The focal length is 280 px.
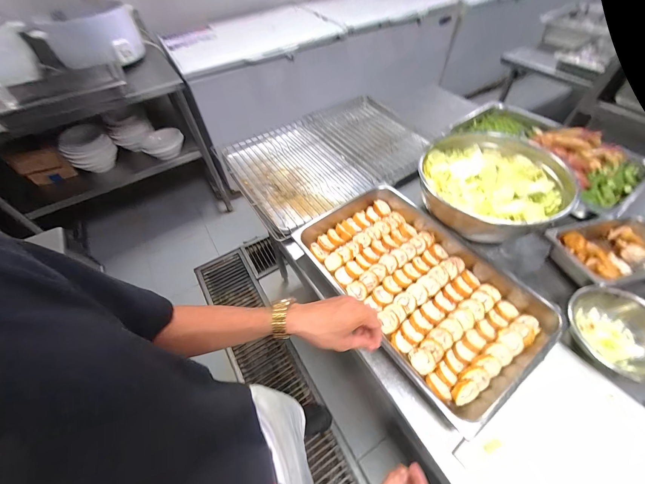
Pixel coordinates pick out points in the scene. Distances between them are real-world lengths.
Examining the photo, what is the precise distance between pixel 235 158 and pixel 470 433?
1.01 meters

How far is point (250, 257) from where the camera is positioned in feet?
6.41

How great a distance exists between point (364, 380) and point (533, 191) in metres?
1.05

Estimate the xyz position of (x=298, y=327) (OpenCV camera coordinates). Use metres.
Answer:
(-0.035, 0.122, 0.394)

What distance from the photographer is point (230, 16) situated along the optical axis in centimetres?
207.8

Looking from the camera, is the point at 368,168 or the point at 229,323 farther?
the point at 368,168

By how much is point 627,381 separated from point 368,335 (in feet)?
1.66

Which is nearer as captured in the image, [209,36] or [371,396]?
[371,396]

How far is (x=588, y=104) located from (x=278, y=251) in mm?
1823

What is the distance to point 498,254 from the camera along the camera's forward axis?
0.72 metres

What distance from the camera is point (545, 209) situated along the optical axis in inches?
25.97

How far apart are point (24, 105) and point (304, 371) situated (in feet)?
6.46

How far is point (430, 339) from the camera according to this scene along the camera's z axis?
555mm

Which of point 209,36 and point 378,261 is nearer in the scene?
point 378,261

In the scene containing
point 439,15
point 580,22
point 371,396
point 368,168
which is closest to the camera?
point 368,168

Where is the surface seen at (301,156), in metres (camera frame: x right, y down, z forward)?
(-0.078, -0.312, 1.007)

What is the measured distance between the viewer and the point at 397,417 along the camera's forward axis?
3.879 ft

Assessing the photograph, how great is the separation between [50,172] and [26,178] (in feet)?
0.47

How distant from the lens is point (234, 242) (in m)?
2.16

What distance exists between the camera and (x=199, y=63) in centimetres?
203.7

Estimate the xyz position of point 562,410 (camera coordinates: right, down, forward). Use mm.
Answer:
(441, 309, 507)

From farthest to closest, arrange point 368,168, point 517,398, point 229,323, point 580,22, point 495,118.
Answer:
point 580,22 → point 495,118 → point 368,168 → point 517,398 → point 229,323

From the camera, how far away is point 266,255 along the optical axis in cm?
193.1
